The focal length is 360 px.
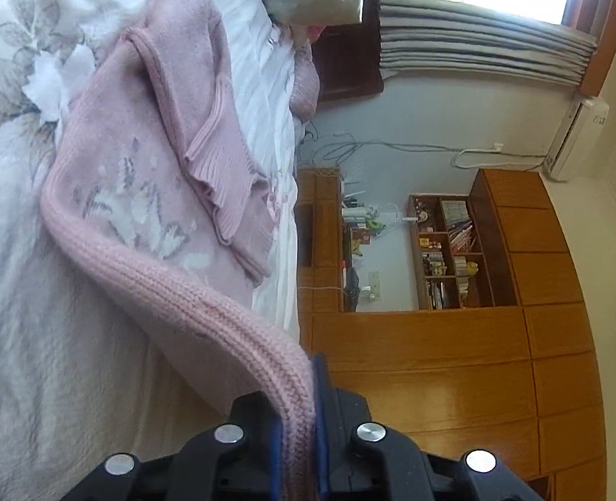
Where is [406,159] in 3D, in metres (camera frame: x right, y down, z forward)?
(0.783, -0.726, 2.699)

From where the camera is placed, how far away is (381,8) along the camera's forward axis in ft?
5.100

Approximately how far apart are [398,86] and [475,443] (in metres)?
2.253

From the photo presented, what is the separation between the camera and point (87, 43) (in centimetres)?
18.2

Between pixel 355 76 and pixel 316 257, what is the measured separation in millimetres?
1201

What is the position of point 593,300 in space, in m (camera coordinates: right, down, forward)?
(2.189, 0.340, 2.048)

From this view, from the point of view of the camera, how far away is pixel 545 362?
1814 millimetres

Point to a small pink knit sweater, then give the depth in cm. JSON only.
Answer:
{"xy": [135, 203], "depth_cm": 25.8}

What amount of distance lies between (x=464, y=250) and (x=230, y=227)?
8.838 feet

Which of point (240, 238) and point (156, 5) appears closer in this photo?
point (156, 5)

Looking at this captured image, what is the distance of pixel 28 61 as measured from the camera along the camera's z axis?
0.429 feet

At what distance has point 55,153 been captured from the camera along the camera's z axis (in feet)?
0.552

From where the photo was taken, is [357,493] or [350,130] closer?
[357,493]

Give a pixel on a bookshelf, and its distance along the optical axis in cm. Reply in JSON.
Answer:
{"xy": [448, 249], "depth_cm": 279.3}

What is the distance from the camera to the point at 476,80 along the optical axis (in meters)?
2.016

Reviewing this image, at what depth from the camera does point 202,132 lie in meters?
0.383

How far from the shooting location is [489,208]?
257.2 cm

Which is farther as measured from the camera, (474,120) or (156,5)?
(474,120)

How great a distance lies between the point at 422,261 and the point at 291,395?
9.257 ft
